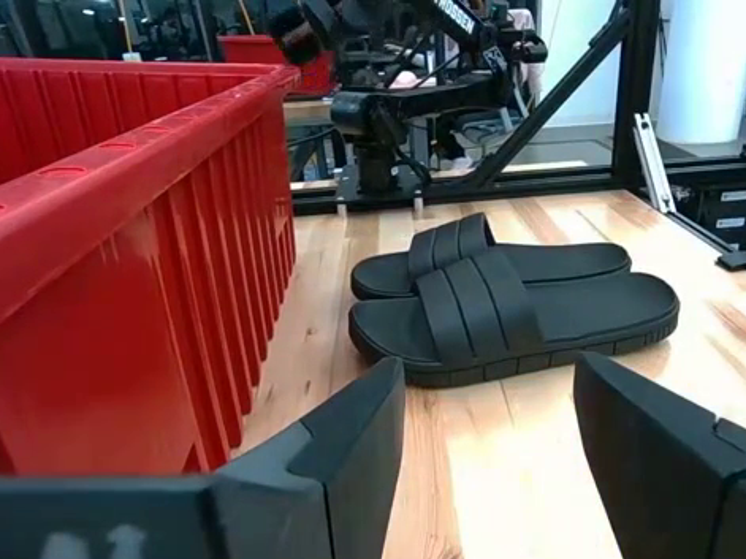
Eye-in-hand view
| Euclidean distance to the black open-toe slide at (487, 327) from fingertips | 25 centimetres. |
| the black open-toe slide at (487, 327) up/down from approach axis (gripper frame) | 9 centimetres down. |
